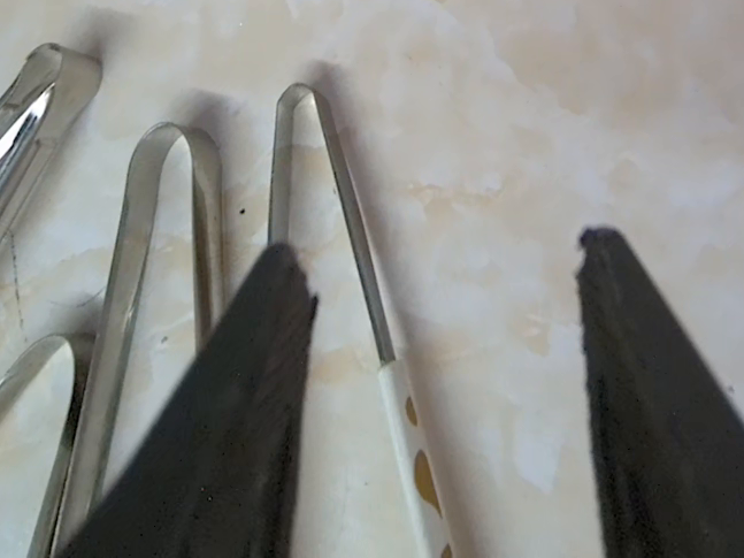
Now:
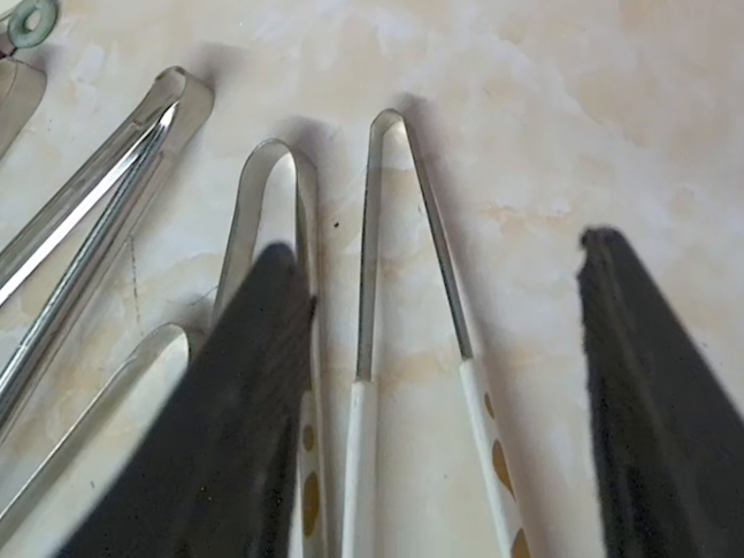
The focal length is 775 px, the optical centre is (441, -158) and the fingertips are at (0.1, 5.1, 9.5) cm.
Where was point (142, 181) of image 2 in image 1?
[18, 169]
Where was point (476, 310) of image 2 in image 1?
[397, 301]
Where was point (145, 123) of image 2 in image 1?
[20, 106]
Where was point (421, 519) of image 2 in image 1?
[338, 529]
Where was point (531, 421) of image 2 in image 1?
[457, 420]
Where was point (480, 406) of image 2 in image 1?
[398, 405]
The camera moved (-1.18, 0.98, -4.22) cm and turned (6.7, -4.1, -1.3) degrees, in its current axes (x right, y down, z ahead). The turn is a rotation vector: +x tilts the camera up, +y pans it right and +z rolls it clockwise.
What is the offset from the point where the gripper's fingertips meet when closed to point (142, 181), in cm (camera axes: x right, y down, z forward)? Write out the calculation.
In image 1: (18, 169)
Lens distortion: small
With the camera's turn undone = (18, 169) rotated by (-6.7, 4.1, 1.3) degrees = (58, 258)
Disparity in x = 58 - 142 = -84 px
Pixels from centre = 58 - 441 = -383 px
Depth = (focal length · move right - pixels from centre · move ahead) / disparity = (775 · (-1.18) - (-383) · (-4.22)) / (-84) = (-914.5 - 1616.26) / (-84) = -2530.76 / (-84) = 30.1 cm
Right of the camera ≈ -11.6 cm
Down from the camera ≈ 12.3 cm
From the fingertips = (right, down, depth) - fingertips = (-11.6, 12.3, 30.1) - (0.1, 5.1, 9.5) = (-11.7, 7.2, 20.6) cm
Between the fingers? no
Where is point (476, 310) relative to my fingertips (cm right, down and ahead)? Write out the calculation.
In image 1: (397, 301)
Lens distortion: small
With the camera's turn undone = (397, 301) rotated by (-6.7, 4.1, 1.3) degrees = (439, 431)
Disparity in y = 431 - 310 = 121 px
Pixels from centre = 431 - (-158) = 589 px
Depth = (focal length · move down - pixels from centre · move ahead) / disparity = (775 · 0.98 - 589 · (-4.22)) / 121 = (759.5 - (-2485.58)) / 121 = 3245.08 / 121 = 26.8 cm
Right of the camera ≈ 1.2 cm
Down from the camera ≈ 15.1 cm
From the fingertips = (right, down, depth) - fingertips = (1.2, 15.1, 26.8) - (0.1, 5.1, 9.5) = (1.1, 10.0, 17.3) cm
Between the fingers? no
